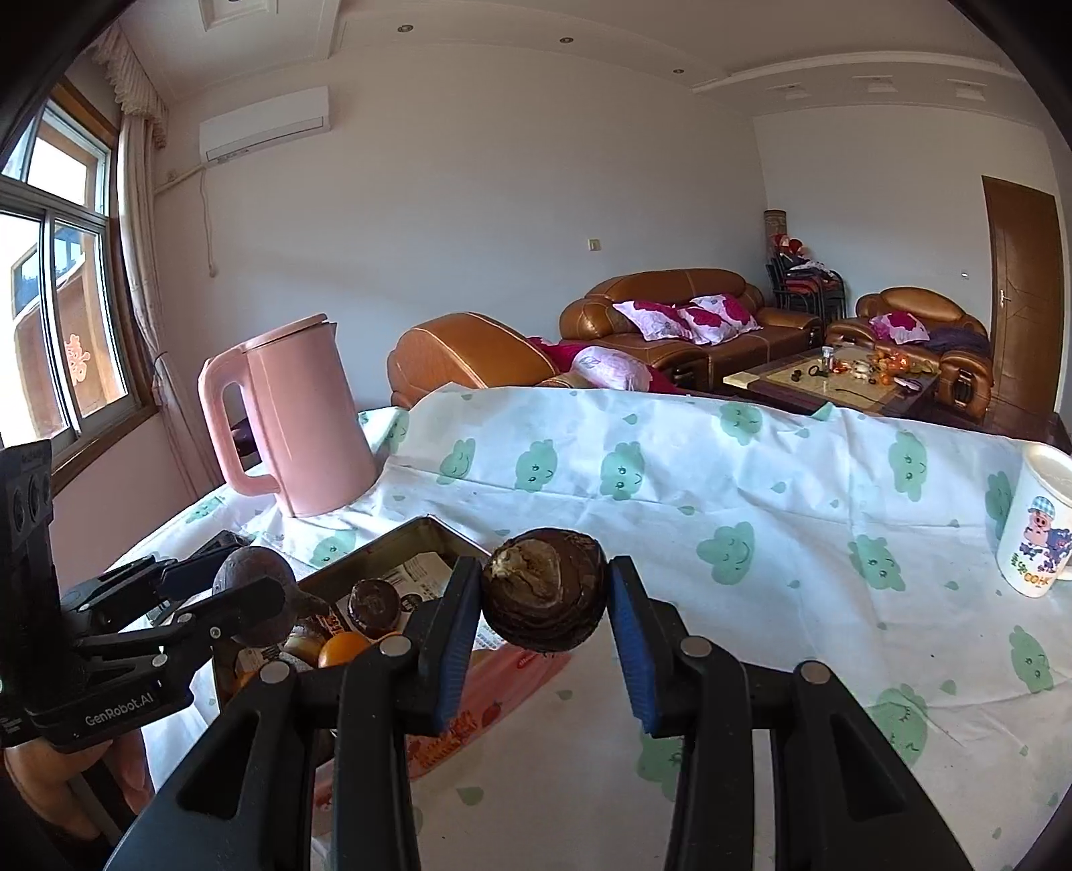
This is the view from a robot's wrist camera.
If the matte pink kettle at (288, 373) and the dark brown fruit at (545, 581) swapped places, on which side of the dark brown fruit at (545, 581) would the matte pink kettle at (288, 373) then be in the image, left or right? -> Right
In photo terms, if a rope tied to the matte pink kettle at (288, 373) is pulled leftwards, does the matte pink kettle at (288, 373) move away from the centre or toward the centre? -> Away from the centre
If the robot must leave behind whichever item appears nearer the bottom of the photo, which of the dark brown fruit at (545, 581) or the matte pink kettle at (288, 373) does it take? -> The matte pink kettle
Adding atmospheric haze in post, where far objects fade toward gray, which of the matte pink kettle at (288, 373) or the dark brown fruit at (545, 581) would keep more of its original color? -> The dark brown fruit
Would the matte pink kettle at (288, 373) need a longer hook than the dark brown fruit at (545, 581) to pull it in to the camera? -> Yes
